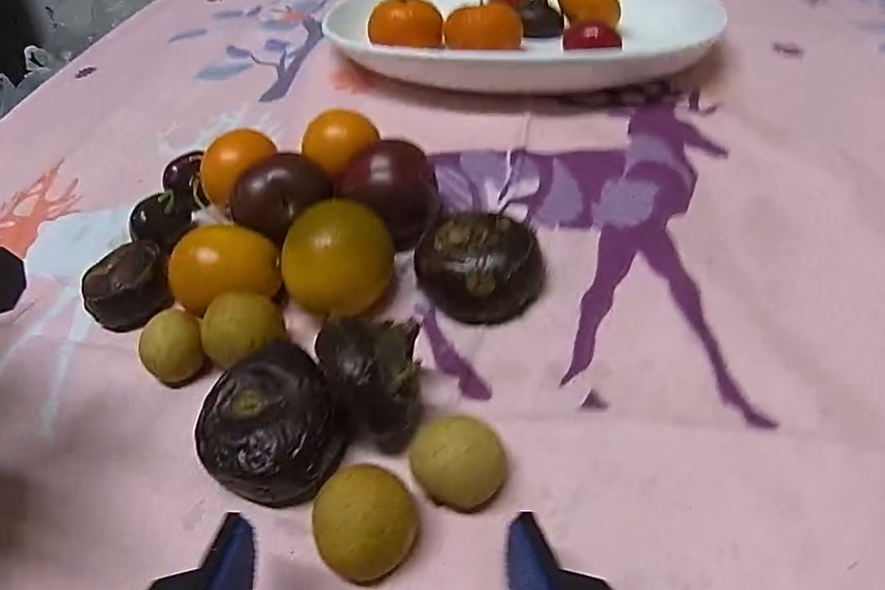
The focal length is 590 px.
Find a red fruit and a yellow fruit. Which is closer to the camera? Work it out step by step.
Red fruit: at (593, 32), depth ≈ 24.8 cm
Yellow fruit: at (365, 518), depth ≈ 13.0 cm
Comparison: 13.0 < 24.8
Closer to the camera: yellow fruit
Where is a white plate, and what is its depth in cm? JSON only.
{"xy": [672, 19], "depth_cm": 29.7}
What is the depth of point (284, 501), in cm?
15.3
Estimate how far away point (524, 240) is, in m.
0.181
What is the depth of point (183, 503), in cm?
16.2
